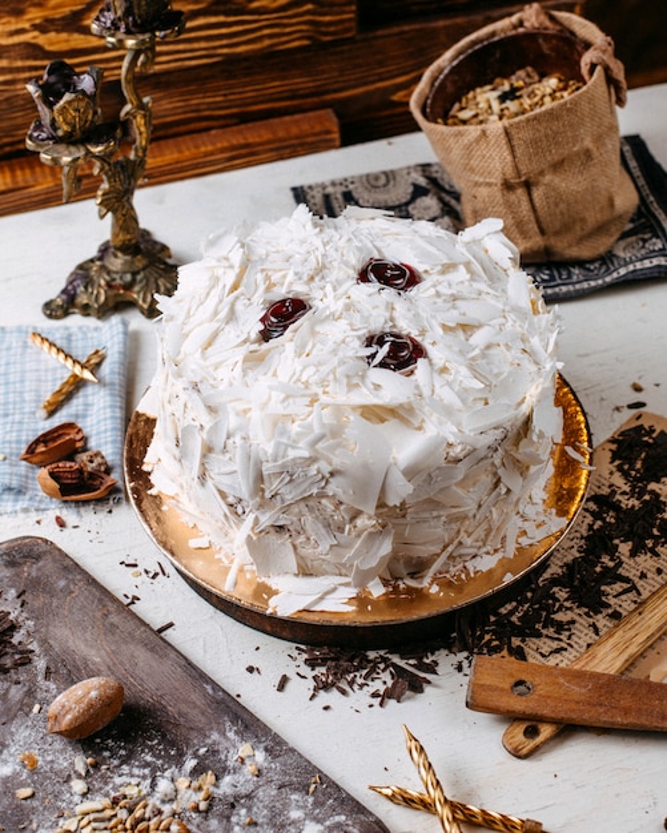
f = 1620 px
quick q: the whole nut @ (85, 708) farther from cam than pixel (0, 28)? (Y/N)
N.
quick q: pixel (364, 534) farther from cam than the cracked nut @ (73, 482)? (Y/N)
N.
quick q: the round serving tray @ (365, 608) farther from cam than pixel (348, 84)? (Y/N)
N.
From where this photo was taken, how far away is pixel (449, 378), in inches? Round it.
Approximately 29 inches.
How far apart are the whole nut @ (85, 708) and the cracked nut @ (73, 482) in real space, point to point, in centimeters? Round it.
Approximately 16 centimeters.
